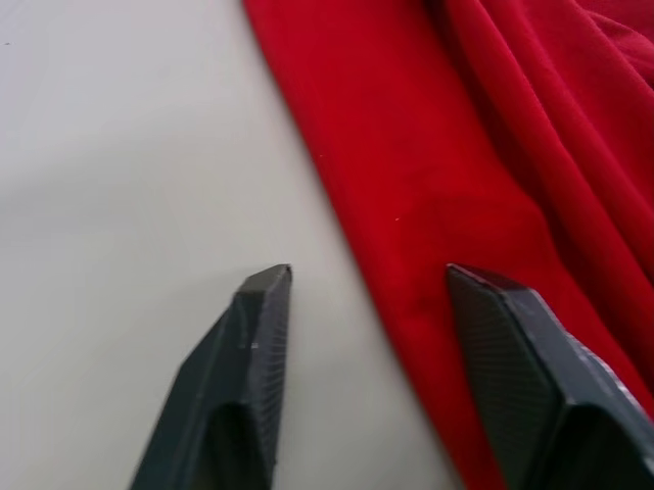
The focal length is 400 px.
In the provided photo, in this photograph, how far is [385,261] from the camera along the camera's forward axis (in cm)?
9.9

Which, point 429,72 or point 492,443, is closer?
point 492,443

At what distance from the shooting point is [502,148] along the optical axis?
4.34 inches

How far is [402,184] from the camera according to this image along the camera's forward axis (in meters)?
0.108

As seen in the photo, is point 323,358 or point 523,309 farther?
point 323,358

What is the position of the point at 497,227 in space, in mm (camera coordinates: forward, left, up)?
(102, -43, 4)

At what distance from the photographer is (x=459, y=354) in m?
0.089

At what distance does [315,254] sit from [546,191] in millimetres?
62

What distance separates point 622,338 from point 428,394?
4.8 cm

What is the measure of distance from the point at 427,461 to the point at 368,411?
1.6 cm

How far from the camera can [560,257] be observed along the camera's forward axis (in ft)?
0.327

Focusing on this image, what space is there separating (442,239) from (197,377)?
0.222 feet

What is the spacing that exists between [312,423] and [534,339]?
5.5 cm

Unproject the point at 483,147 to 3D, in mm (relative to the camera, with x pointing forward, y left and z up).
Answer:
(112, -44, 27)

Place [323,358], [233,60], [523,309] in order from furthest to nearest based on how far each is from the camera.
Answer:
1. [233,60]
2. [323,358]
3. [523,309]

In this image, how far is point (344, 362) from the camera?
0.303 ft

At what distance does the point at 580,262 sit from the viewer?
98 mm

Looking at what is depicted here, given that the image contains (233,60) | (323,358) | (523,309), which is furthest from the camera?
(233,60)

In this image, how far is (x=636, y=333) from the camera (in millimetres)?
89

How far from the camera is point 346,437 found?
0.093 m

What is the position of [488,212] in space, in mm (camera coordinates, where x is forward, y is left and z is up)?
(104, -42, 8)

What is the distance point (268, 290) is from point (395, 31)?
0.328ft
